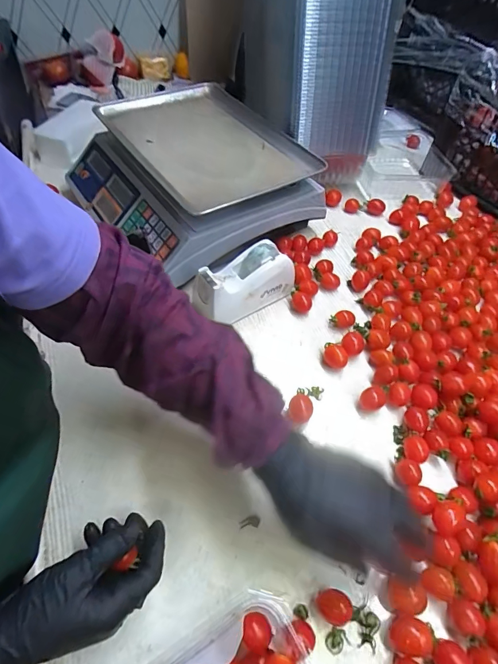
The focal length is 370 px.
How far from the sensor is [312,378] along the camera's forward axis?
46.9 centimetres

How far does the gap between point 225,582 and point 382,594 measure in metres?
0.14

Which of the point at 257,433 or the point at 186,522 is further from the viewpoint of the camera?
the point at 186,522

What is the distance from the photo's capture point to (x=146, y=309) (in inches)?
11.93

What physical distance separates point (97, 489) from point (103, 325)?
190 millimetres

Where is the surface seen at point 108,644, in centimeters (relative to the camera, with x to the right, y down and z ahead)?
(-11.6, 25.7, 30.7)

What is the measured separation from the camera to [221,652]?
0.29m

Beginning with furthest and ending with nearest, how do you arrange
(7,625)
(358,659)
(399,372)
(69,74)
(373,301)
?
(69,74), (373,301), (399,372), (358,659), (7,625)

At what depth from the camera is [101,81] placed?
1.00 metres

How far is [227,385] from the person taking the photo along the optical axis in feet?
0.98

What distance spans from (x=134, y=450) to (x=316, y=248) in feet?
1.36

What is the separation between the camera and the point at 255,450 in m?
0.29

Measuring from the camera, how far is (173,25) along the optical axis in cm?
107.1

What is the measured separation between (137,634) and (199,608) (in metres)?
0.05

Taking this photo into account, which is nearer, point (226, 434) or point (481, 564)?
point (226, 434)

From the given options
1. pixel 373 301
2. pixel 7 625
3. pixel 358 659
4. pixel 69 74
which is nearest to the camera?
pixel 7 625

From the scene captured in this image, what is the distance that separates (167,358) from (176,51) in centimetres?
116.0

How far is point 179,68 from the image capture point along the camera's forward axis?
43.13 inches

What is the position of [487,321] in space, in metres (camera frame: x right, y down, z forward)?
(0.329, -0.015, 0.516)

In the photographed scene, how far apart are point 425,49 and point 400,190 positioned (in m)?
0.39

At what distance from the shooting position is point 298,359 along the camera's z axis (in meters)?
0.49

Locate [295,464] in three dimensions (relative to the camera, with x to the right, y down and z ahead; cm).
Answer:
(3.5, 10.0, 28.3)

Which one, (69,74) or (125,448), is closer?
(125,448)
